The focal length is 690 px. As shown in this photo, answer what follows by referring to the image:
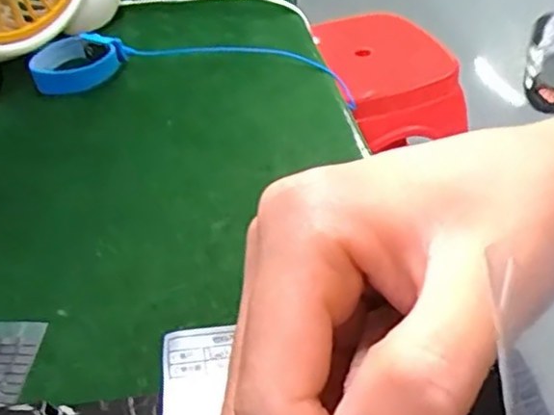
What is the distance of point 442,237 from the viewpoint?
14.9 cm

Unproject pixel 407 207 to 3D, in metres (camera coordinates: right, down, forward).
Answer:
(0.029, 0.000, 0.153)

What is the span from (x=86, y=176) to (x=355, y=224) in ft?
0.97

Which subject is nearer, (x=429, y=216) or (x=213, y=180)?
(x=429, y=216)

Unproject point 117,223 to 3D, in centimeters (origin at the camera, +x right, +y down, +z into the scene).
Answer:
(-8.8, 0.9, 37.7)

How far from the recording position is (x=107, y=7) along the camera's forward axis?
1.937 feet

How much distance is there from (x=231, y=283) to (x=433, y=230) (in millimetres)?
198

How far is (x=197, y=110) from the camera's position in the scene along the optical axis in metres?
0.46

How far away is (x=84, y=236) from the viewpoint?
1.219 feet

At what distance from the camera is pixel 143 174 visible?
40.8 centimetres

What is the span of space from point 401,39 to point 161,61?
30.83 inches

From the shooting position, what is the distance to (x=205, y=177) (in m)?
0.40

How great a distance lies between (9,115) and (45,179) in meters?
0.09

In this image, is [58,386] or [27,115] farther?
[27,115]

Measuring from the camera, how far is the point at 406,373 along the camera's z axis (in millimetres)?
127

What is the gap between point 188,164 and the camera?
41.3cm

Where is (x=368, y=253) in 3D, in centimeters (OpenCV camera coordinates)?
(2.0, 1.0, 15.0)

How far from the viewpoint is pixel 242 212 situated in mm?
373

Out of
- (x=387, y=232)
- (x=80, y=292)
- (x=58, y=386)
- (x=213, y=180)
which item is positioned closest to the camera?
(x=387, y=232)

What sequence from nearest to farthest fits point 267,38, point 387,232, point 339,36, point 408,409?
point 408,409 < point 387,232 < point 267,38 < point 339,36

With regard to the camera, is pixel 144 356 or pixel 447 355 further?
pixel 144 356

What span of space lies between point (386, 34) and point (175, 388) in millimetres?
1035

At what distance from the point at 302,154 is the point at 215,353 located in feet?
0.58
